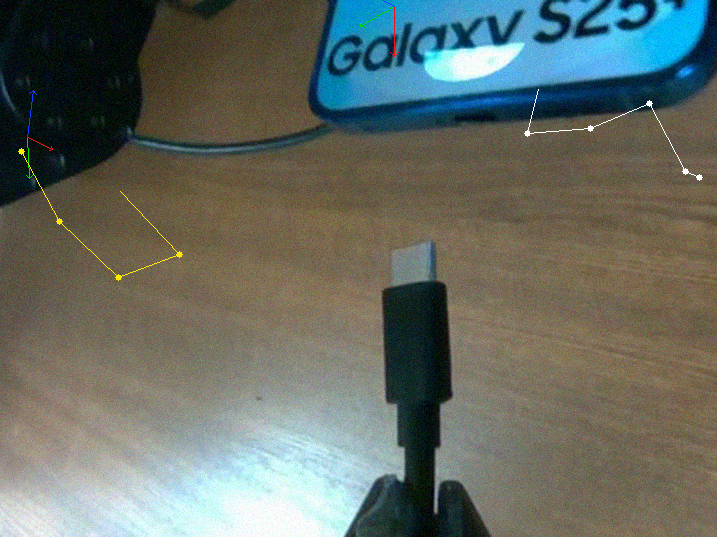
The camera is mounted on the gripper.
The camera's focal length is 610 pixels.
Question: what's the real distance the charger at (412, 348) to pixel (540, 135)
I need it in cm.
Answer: about 29 cm

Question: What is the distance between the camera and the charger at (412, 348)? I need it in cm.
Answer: about 10 cm

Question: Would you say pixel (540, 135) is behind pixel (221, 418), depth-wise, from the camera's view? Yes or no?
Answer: no

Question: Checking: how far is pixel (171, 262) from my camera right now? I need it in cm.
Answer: about 55 cm

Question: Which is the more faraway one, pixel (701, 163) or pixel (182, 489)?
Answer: pixel (182, 489)

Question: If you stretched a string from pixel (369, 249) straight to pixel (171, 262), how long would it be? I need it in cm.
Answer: about 22 cm

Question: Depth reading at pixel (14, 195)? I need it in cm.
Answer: about 21 cm

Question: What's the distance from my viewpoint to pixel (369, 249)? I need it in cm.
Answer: about 42 cm

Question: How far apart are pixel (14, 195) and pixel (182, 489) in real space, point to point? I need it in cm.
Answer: about 35 cm

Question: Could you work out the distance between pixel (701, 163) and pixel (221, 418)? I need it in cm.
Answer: about 38 cm

